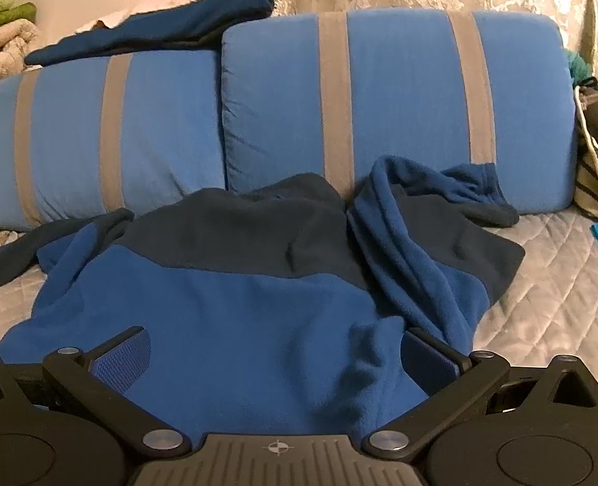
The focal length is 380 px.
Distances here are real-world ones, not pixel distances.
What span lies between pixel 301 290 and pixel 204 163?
0.292m

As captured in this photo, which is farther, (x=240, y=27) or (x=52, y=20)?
(x=52, y=20)

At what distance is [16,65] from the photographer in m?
0.679

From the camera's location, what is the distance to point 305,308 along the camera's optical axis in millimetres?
381

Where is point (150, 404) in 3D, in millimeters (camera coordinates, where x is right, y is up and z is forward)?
(-122, -136, 286)

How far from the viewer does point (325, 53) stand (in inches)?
20.06

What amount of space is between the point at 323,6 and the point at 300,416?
0.626m

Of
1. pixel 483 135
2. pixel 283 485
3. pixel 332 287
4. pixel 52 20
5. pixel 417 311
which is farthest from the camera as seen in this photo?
pixel 52 20

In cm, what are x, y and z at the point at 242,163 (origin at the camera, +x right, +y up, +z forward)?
(-8.4, 11.8, 56.5)

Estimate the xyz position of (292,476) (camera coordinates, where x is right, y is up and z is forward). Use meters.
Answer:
(-0.001, -0.035, 0.050)

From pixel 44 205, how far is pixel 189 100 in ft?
1.082

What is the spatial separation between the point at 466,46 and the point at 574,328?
1.327ft

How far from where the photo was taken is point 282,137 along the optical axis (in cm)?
54.1

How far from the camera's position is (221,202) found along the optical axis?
0.483 m

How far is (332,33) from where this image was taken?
0.506 meters

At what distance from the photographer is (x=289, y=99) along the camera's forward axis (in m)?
0.528

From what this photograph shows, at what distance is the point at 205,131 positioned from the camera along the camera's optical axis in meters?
0.573

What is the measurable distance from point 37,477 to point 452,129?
561 millimetres

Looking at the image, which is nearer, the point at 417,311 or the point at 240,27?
the point at 417,311

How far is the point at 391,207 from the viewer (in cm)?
41.6

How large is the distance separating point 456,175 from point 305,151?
0.216m

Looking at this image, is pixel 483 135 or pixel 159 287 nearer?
pixel 159 287

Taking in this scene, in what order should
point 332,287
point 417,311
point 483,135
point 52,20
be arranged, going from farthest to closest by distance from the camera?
point 52,20 → point 483,135 → point 332,287 → point 417,311
